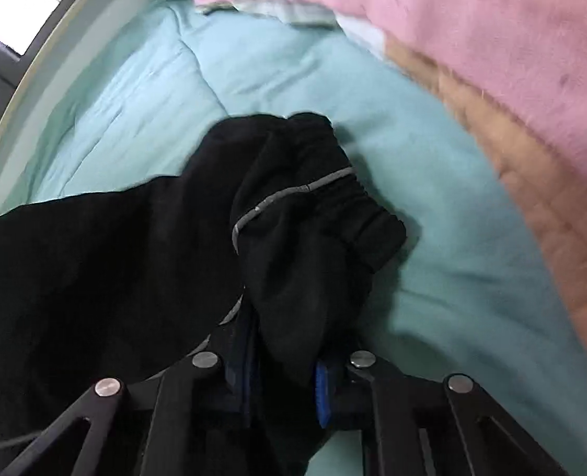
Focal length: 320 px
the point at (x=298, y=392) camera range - 0.094 m.
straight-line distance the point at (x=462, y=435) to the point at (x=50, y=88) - 0.937 m.
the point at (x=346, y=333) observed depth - 0.097 m.
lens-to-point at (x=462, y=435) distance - 0.054 m.
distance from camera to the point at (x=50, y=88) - 0.581 m.
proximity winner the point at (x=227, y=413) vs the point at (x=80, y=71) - The point at (x=227, y=413).
